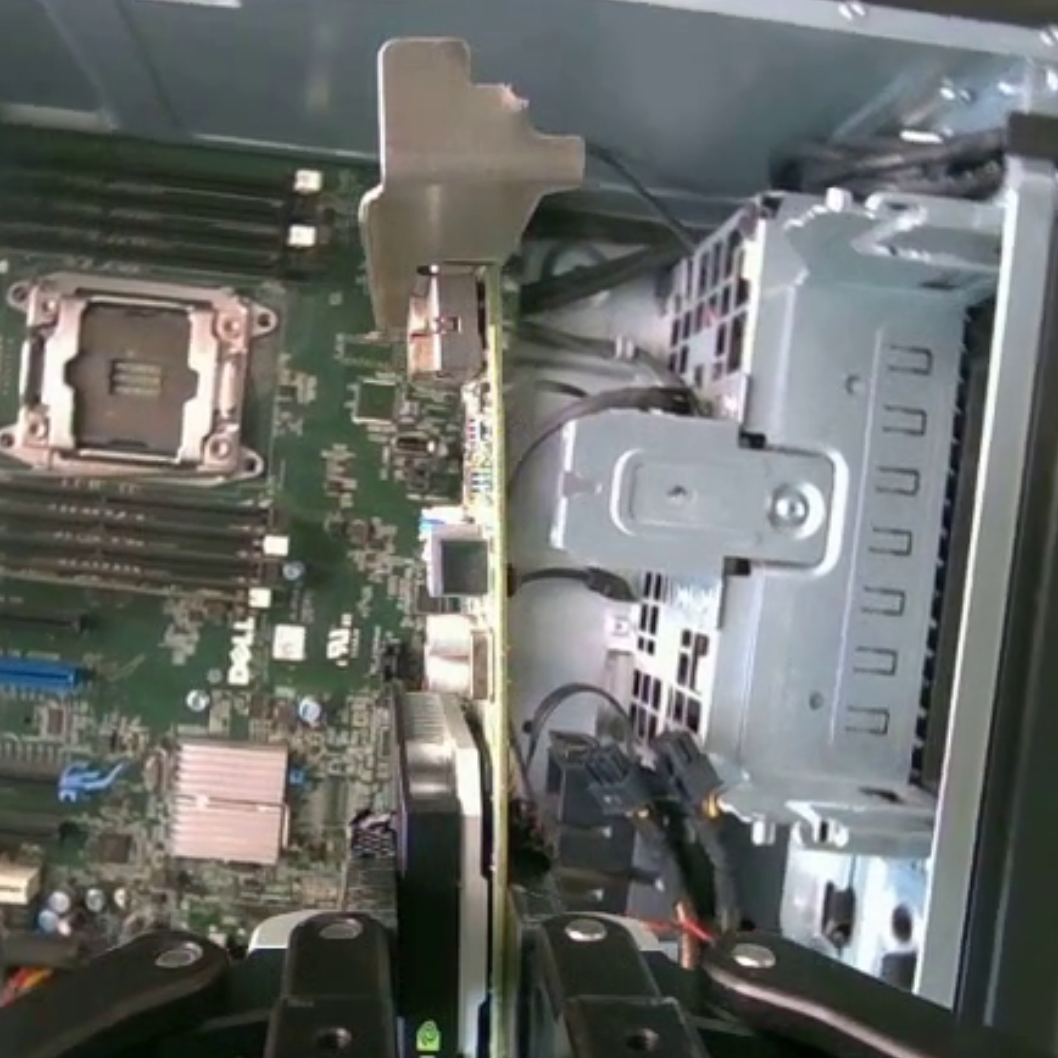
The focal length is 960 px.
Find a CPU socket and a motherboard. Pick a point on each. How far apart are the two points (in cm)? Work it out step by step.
CPU socket: at (130, 364), depth ≈ 36.5 cm
Motherboard: at (88, 486), depth ≈ 36.6 cm
Gap in the image plane ≈ 4.9 cm
Depth gap = 36.6 − 36.5 = 0.1 cm
Straight-line distance = √(gap in the image plane² + depth gap²) = √(4.9² + 0.1²) = 4.9 cm
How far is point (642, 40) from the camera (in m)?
0.26
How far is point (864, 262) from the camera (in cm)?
27.2
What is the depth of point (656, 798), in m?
0.29
